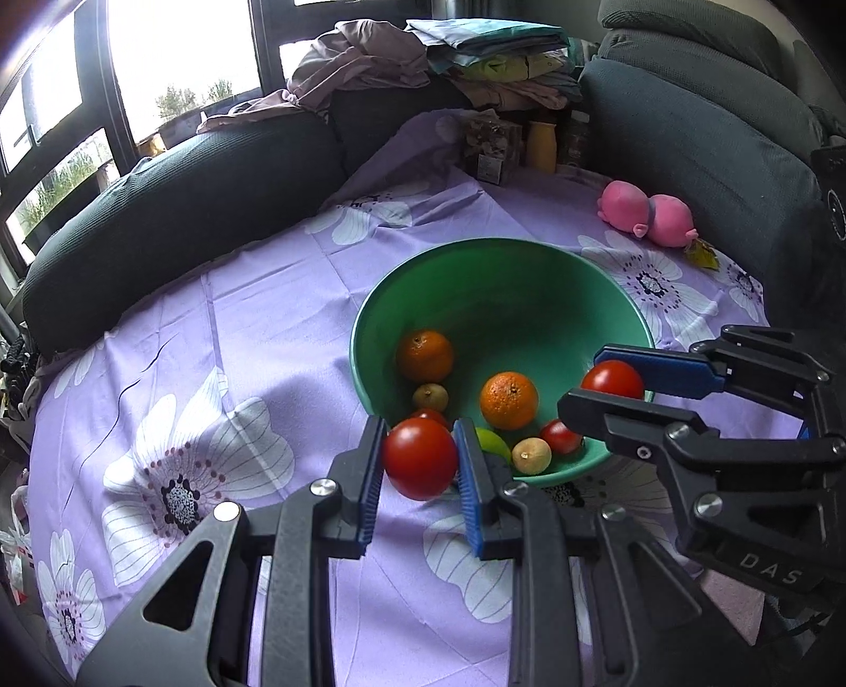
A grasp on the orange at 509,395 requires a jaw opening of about 42 mm.
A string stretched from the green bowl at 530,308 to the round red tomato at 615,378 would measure 186 mm.
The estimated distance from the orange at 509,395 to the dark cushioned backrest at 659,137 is 662 mm.
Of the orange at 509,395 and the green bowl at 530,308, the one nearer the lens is the orange.
